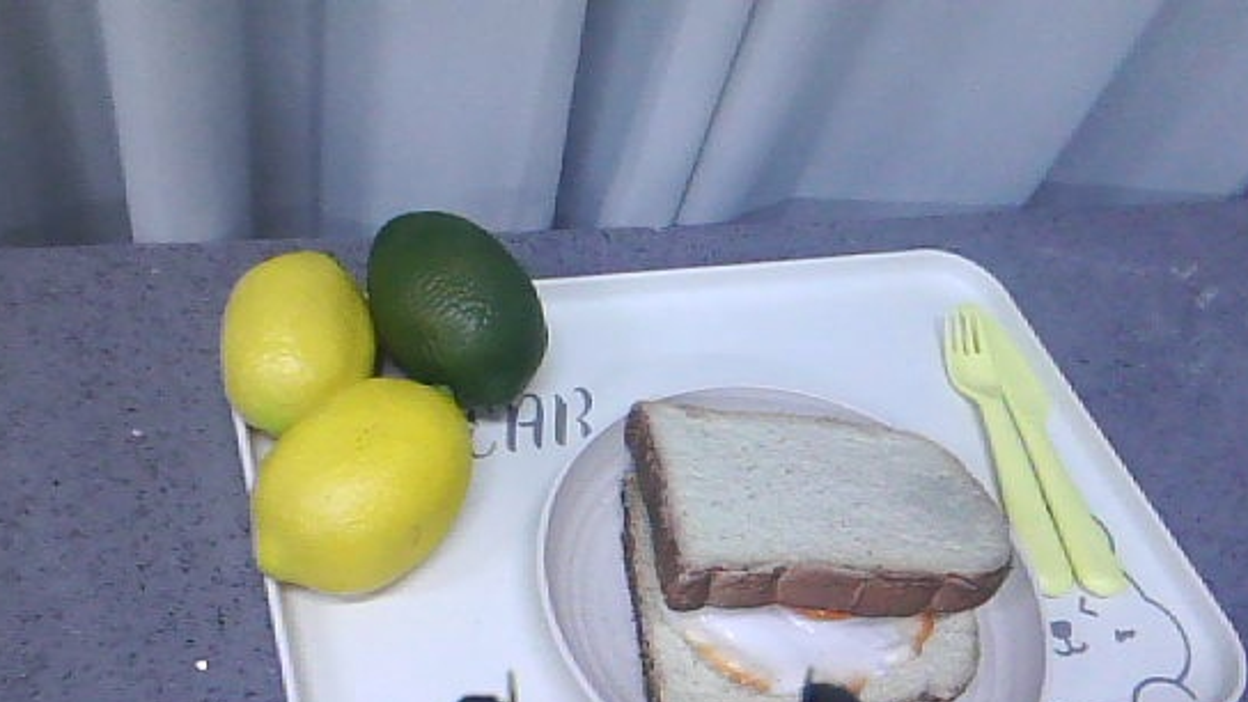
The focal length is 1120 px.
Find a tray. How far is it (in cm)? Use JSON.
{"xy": [840, 331], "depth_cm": 54.3}
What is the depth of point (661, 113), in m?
0.509
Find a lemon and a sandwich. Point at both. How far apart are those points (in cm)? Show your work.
Lemon: pixel (361, 487), depth ≈ 36.7 cm
Sandwich: pixel (824, 549), depth ≈ 39.6 cm
Gap in the image plane ≈ 15.7 cm
Depth gap = 39.6 - 36.7 = 2.9 cm
Distance = √(gap in the image plane² + depth gap²) = √(15.7² + 2.9²) = 16.0 cm
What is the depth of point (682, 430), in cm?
43.6
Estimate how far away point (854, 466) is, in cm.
44.2
